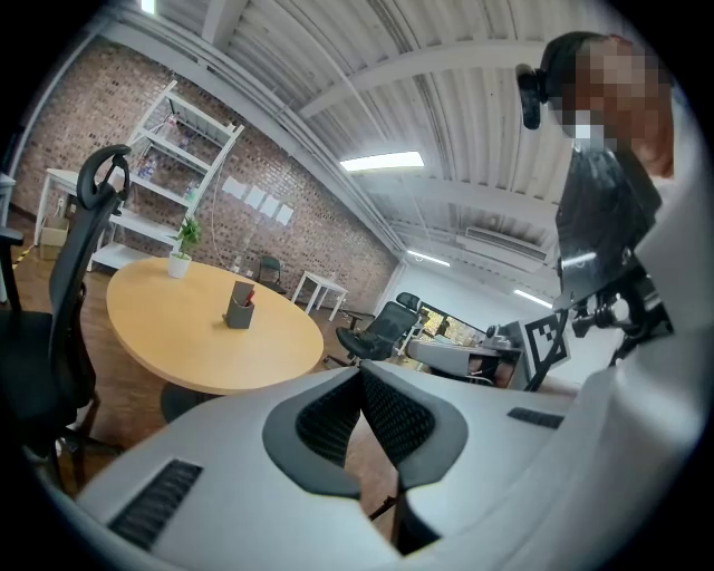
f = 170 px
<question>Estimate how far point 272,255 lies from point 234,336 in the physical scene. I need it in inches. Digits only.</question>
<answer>97.7</answer>
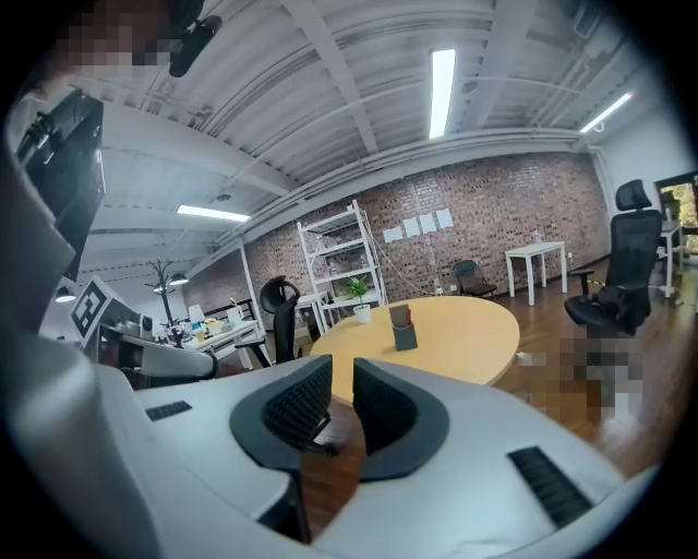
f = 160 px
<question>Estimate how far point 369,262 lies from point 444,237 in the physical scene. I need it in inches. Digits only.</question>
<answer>52.3</answer>
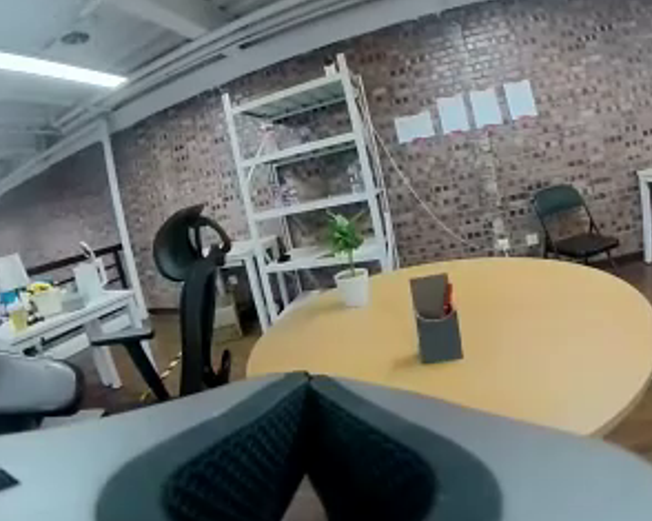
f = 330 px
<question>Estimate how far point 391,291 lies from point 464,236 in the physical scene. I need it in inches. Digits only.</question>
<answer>70.4</answer>
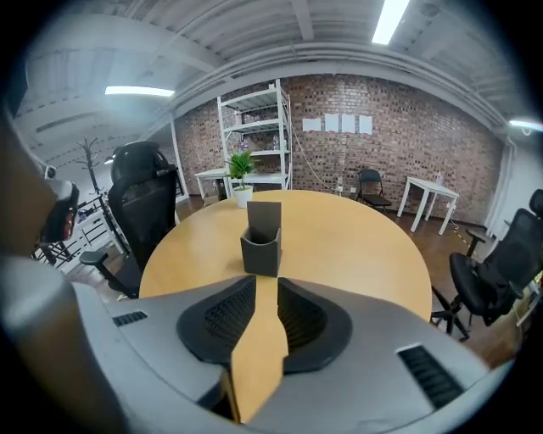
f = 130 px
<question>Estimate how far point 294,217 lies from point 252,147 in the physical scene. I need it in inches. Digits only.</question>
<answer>86.9</answer>
